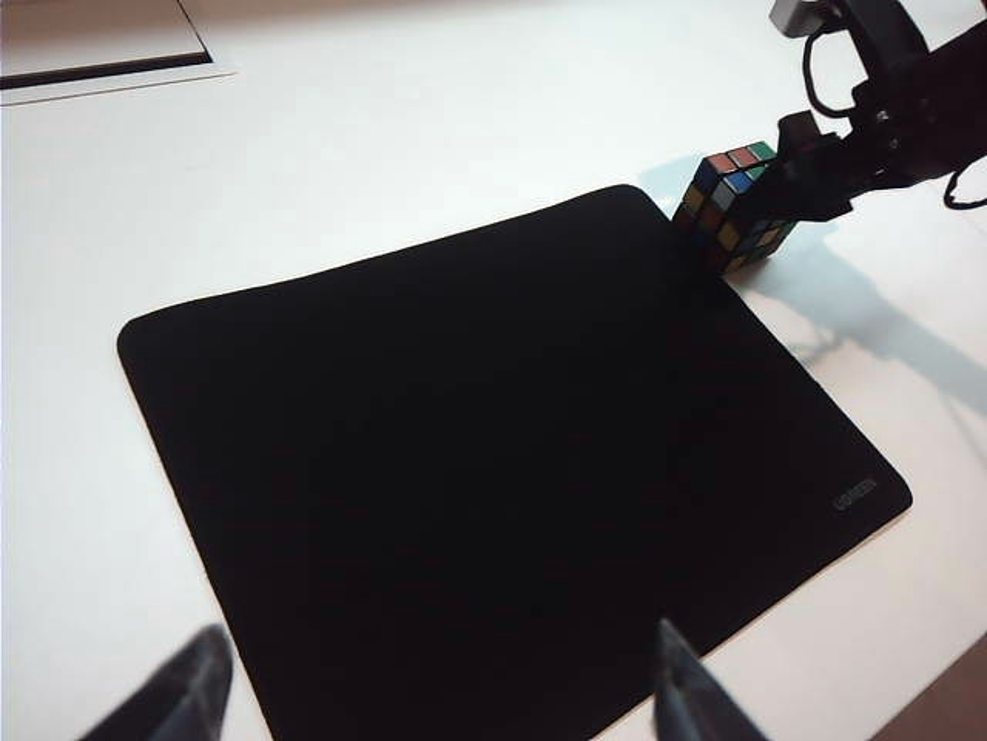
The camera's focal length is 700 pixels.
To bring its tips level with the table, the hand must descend 9.1 in.
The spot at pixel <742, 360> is 0.0 in above the table.
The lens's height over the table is 13.0 in.
